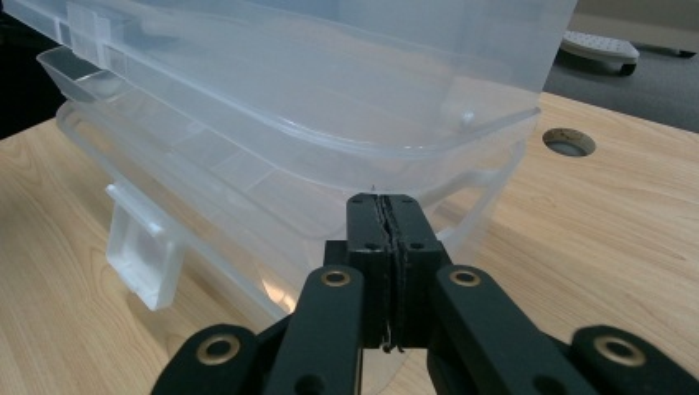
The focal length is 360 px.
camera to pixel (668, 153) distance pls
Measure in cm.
Pixel (668, 153) is at a depth of 34.6 centimeters.
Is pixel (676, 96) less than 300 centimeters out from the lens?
Yes
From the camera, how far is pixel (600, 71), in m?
The camera is separated from pixel (600, 71) by 1.550 meters.
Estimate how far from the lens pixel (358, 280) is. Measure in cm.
Looking through the camera, pixel (358, 280) is about 7.2 centimeters away.
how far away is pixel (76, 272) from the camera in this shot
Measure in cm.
From the lens, pixel (76, 272) is about 29.5 centimeters away.
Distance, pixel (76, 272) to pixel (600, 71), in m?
Going straight from pixel (76, 272) to pixel (600, 71) covers 1.925 meters.
